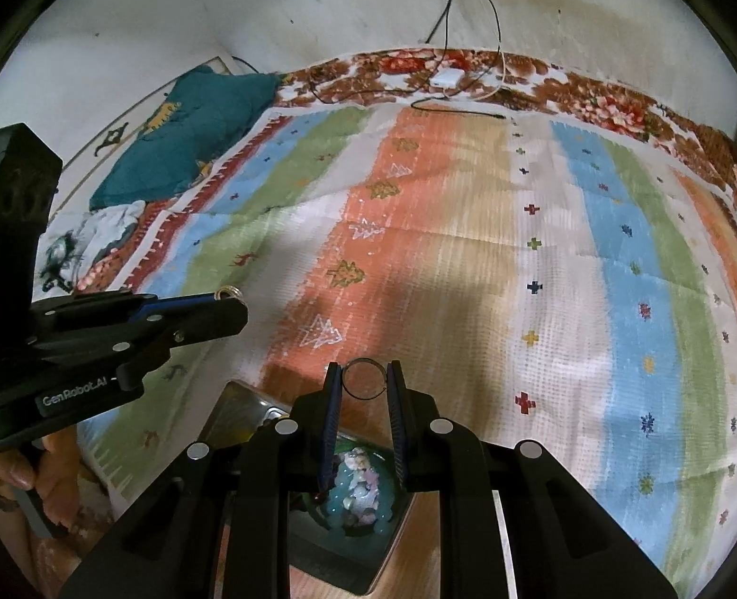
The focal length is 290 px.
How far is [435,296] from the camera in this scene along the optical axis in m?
0.27

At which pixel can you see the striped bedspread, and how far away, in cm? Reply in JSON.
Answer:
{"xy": [464, 254], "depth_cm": 28.8}

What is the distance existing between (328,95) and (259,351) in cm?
72.2

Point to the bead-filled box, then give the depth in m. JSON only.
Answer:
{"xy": [355, 495], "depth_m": 0.177}

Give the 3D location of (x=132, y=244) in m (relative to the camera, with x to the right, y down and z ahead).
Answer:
(-0.477, -0.114, 0.438)

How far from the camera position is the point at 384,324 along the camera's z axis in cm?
25.9

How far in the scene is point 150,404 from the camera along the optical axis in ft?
0.78

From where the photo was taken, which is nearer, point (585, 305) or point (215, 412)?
point (215, 412)

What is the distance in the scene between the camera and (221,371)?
0.828ft

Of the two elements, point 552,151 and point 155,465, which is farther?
point 552,151

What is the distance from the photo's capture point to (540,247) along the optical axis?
0.891 feet

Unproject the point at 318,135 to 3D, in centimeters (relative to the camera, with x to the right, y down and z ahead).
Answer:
(-10.1, -33.2, 51.8)

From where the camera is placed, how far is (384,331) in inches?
10.04

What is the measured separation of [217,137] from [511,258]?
689 millimetres

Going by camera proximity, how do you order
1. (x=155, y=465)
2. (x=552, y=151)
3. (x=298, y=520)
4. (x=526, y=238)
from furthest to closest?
(x=552, y=151), (x=526, y=238), (x=155, y=465), (x=298, y=520)

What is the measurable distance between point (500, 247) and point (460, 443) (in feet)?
0.86

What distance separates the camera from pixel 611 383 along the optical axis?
0.18 m

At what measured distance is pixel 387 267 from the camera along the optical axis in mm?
295

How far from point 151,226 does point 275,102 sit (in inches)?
21.01

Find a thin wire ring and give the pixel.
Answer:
(364, 380)
